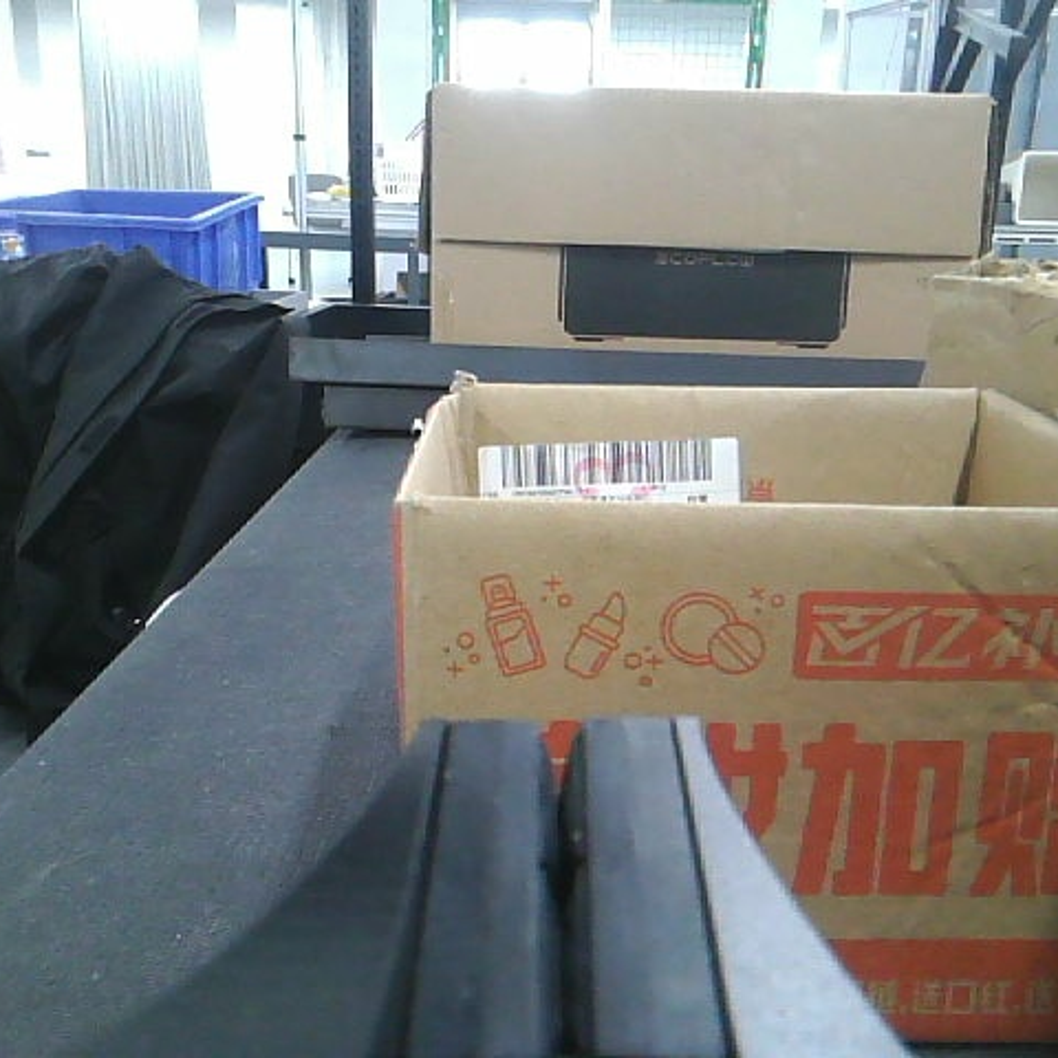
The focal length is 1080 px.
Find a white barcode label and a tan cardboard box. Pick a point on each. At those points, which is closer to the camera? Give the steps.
White barcode label: at (699, 468), depth ≈ 39.5 cm
Tan cardboard box: at (933, 644), depth ≈ 26.6 cm
Depths: 26.6 < 39.5
Closer: tan cardboard box
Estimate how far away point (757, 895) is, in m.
0.076
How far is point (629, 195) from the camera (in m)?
0.900
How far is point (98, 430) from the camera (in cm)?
106.2
